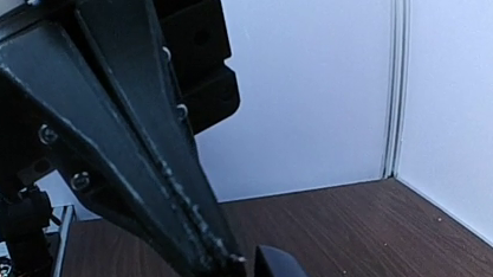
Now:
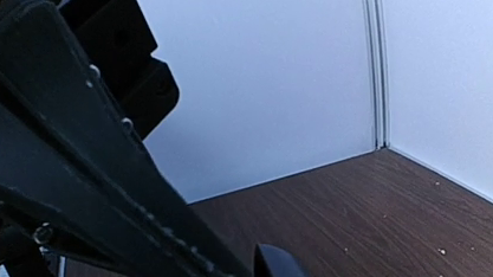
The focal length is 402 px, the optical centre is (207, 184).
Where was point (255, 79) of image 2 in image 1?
[276, 93]
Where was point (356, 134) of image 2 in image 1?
[366, 161]
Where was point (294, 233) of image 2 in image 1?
[295, 249]
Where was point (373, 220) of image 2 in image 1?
[373, 247]
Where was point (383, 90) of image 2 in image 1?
[398, 121]
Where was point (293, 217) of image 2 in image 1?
[296, 233]
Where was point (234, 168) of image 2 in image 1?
[243, 177]
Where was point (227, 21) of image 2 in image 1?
[257, 32]
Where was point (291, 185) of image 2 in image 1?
[296, 201]
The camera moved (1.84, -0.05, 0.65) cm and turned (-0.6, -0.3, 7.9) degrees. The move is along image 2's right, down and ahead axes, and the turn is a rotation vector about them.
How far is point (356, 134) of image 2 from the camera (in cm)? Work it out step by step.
In image 1: (366, 161)
Lens distortion: too large to triangulate
Estimated depth ≈ 88.1 cm
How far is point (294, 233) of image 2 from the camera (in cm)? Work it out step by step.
In image 1: (295, 249)
Lens distortion: small
Corrected for the turn = (295, 249) rotated by (0.6, 0.3, -7.9) degrees = (305, 232)
Parallax in x = 305 − 294 = 11 px
Pixels from centre = 305 − 207 = 98 px
Depth = (focal length × move right − pixels from centre × move ahead) ÷ parallax = (402 × 1.84 − 98 × 0.65) ÷ 11 = (739.68 − 63.7) ÷ 11 = 675.98 ÷ 11 = 61.5 cm
